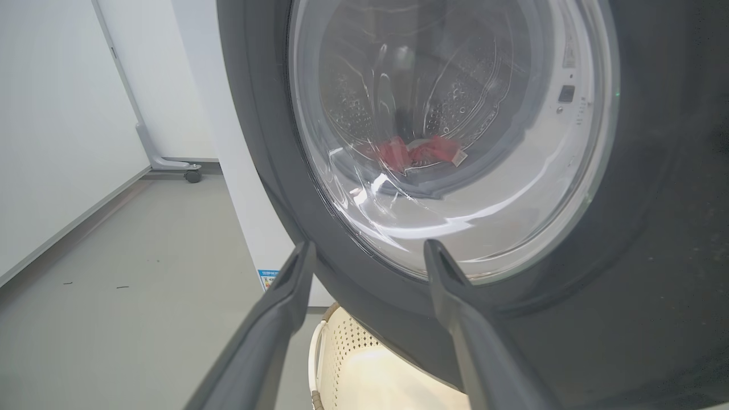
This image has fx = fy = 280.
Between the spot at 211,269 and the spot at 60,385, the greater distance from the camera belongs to the spot at 211,269.
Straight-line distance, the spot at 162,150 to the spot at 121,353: 787 mm.
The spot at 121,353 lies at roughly 512 mm from the camera.
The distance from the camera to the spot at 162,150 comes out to 1057 mm.
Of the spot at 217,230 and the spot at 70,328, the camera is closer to the spot at 70,328.
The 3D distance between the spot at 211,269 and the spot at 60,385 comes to 316 mm.
